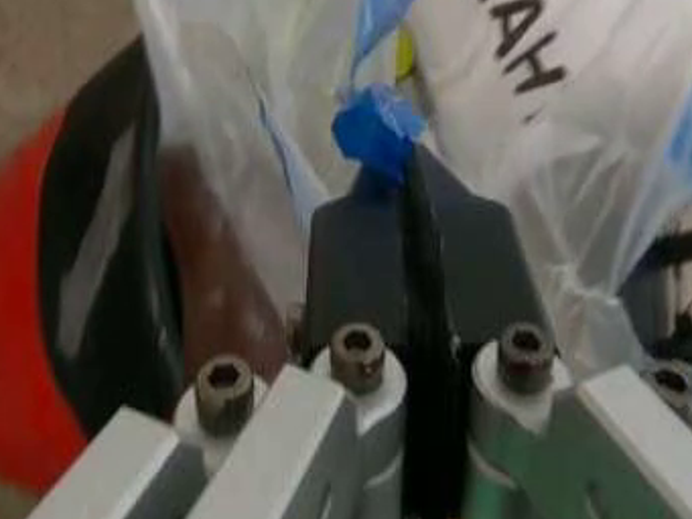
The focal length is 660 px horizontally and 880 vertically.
<question>In the actual world, the spot at (364, 380) is how far from the spot at (343, 240) (centimeters)? Round it.</question>
<answer>Approximately 3 cm</answer>
<question>In the actual world, the spot at (406, 207) is how far from the spot at (55, 309) (centimeters)? Round it.</question>
<answer>Approximately 23 cm</answer>
<question>In the actual world, the spot at (41, 404) is how far from the spot at (490, 430) (centimeters)? Round it.</question>
<answer>Approximately 29 cm</answer>
<question>distance from camera to the spot at (406, 207) (centimeters)? Round it.</question>
<answer>Approximately 12 cm</answer>
<question>checking depth order, the spot at (120, 185) or the spot at (490, 430) nearer the camera?</question>
<answer>The spot at (490, 430)</answer>
<question>Depth reading at the spot at (343, 240) (centimeters)? Round it.</question>
<answer>Approximately 11 cm</answer>
<question>I want to know how far the spot at (364, 380) is from the camera. Measure in centimeters. Round it.</question>
<answer>Approximately 9 cm</answer>
